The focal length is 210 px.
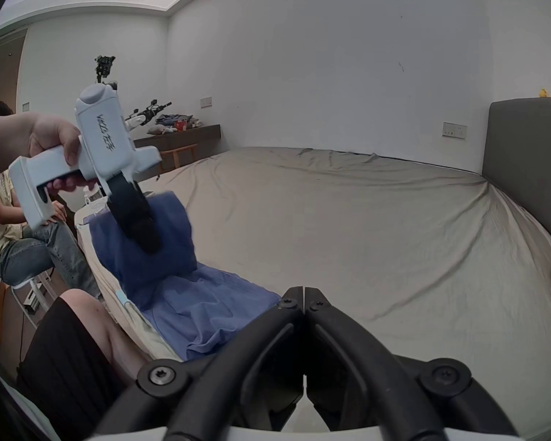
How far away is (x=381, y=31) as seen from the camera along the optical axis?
0.82 meters

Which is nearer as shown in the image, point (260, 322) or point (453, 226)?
point (260, 322)

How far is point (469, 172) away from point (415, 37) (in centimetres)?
96.0

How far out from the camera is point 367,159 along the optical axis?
113.7cm

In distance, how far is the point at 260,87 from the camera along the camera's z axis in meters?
1.47

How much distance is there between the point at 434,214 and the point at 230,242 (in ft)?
1.96

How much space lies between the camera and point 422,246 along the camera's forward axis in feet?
1.30

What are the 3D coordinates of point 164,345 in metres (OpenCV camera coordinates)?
(-0.183, 0.199, 0.265)

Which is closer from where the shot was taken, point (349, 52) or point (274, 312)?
point (274, 312)

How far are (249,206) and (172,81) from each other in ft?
7.85

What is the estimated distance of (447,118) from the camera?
87.4 centimetres

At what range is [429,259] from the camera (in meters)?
0.35

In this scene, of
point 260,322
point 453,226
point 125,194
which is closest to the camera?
point 260,322

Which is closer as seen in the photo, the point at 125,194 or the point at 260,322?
the point at 260,322

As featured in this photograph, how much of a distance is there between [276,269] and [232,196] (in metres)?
0.43

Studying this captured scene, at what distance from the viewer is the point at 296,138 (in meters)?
1.52

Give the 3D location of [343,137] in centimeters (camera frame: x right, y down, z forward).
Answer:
(47.5, -58.9, 132.2)

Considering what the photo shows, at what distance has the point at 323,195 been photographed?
2.311ft

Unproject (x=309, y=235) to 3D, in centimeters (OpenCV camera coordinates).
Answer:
(8.2, 3.7, 49.7)

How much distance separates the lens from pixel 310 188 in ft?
2.53

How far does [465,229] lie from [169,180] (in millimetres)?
1308

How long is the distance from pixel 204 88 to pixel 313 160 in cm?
150.9

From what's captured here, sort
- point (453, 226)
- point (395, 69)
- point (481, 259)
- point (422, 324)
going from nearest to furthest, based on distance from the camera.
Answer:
point (422, 324) < point (481, 259) < point (453, 226) < point (395, 69)
